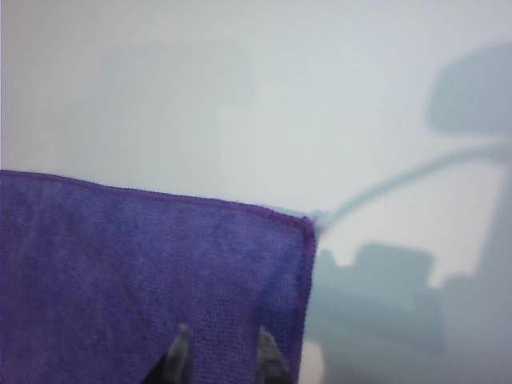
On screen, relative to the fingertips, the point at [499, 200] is higher.
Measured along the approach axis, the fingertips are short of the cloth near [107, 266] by 8.6 cm.
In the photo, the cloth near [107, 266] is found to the left of the gripper.
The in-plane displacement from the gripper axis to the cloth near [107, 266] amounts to 7.7 cm to the left and 5.8 cm down.
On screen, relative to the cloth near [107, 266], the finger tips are lower.
